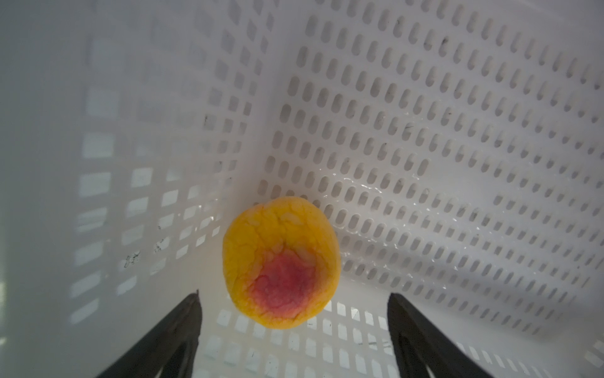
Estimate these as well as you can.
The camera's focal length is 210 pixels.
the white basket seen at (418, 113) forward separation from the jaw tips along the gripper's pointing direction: 76 millimeters
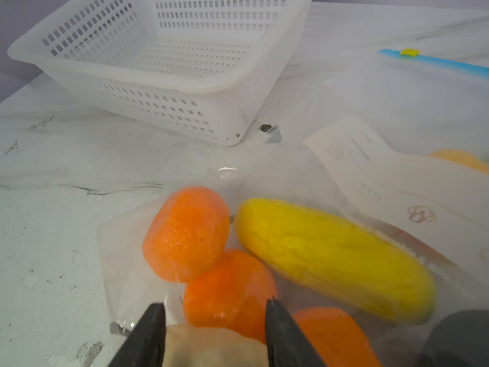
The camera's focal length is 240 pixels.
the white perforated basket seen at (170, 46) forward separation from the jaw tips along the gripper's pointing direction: 406 millimeters
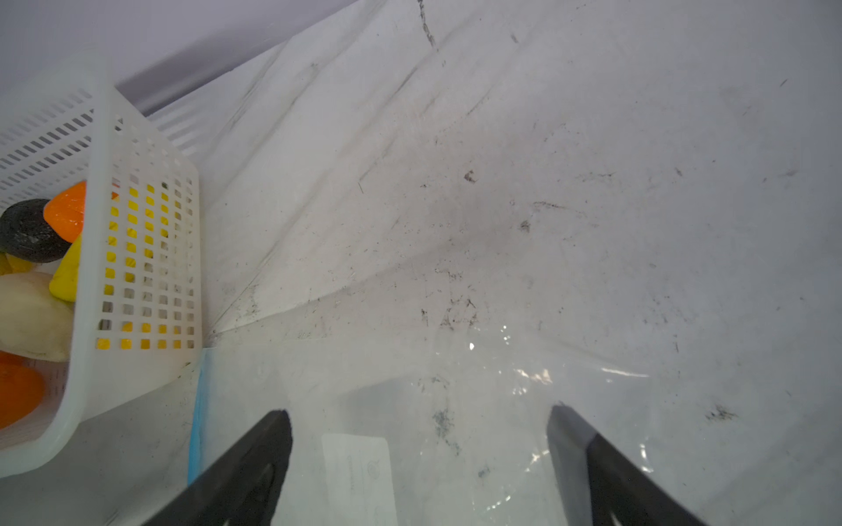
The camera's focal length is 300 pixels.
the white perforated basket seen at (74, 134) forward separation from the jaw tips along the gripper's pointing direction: 210 millimeters
